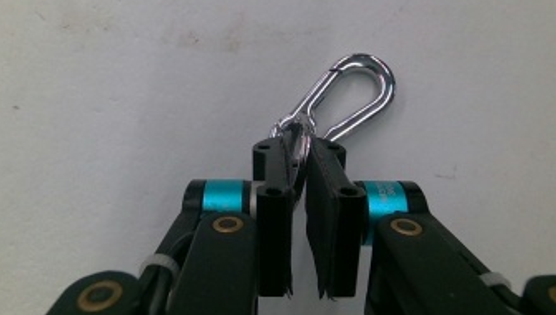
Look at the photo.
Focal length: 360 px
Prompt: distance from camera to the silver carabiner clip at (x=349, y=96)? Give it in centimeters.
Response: 13 centimeters.

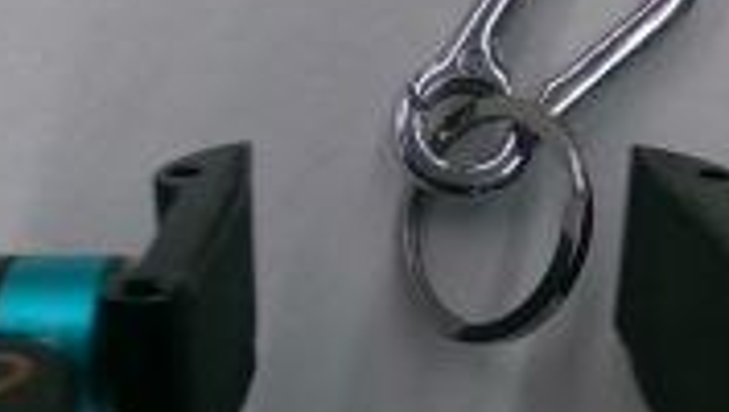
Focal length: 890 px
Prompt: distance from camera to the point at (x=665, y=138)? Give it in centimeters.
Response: 12 centimeters.

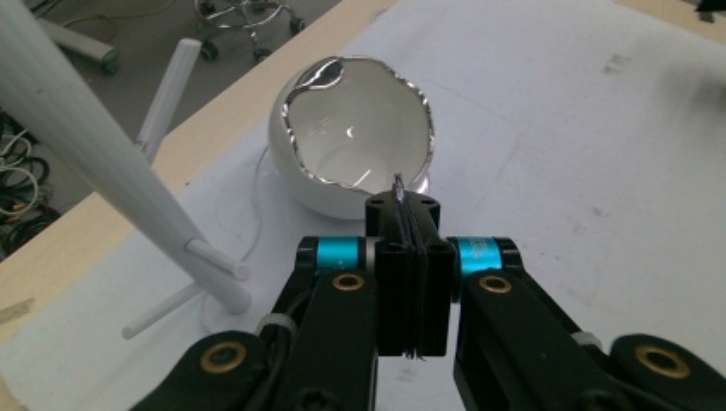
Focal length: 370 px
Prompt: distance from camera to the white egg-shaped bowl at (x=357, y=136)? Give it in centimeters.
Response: 35 centimeters.

